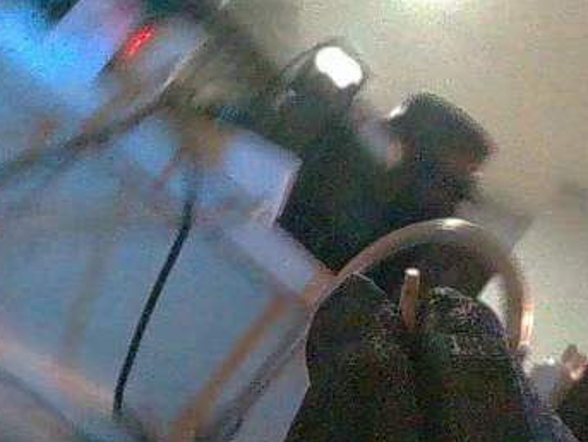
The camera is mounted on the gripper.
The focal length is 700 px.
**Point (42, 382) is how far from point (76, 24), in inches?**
approximately 10.3 inches

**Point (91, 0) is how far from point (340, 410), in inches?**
approximately 19.5 inches

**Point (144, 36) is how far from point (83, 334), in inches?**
approximately 8.9 inches

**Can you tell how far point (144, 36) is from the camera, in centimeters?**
approximately 51.3 centimeters

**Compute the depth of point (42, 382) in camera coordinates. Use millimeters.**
approximately 527 millimeters

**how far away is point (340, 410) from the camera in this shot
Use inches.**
approximately 2.7 inches

